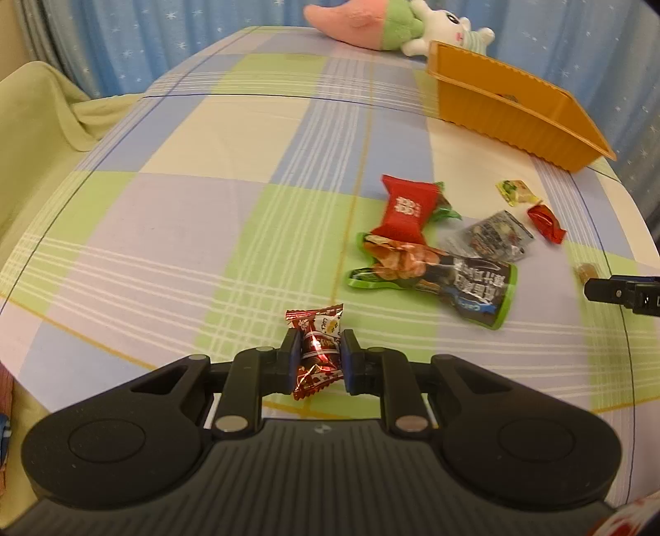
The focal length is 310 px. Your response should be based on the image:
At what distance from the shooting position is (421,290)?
19.3 centimetres

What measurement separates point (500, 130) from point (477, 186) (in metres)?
0.11

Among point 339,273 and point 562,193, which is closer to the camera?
point 339,273

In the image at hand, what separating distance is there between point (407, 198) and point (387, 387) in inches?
6.87

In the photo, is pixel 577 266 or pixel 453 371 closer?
pixel 453 371

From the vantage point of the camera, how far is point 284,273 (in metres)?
0.21

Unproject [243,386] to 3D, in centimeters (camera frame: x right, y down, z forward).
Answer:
(-2.1, 3.4, 7.6)

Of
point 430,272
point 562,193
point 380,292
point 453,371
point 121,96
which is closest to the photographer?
point 453,371

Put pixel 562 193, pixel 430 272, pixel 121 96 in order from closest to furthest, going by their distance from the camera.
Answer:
pixel 430 272 < pixel 562 193 < pixel 121 96

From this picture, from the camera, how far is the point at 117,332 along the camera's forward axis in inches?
7.05

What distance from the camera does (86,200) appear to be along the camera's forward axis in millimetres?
251

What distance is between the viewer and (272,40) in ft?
1.71

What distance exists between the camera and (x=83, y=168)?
0.28 m

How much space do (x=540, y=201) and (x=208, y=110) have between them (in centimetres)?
40.0

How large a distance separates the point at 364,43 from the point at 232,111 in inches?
12.92

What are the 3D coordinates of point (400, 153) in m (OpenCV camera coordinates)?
(0.080, -0.111, 0.298)

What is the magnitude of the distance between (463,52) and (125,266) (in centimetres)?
54.5

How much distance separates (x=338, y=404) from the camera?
16.4 cm

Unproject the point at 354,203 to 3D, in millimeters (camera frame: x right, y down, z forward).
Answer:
(27, -49, 254)

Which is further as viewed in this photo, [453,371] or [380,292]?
[380,292]

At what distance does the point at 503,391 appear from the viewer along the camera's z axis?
0.07 metres

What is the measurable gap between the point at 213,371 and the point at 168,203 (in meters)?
0.21

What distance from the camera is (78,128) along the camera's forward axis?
821 mm
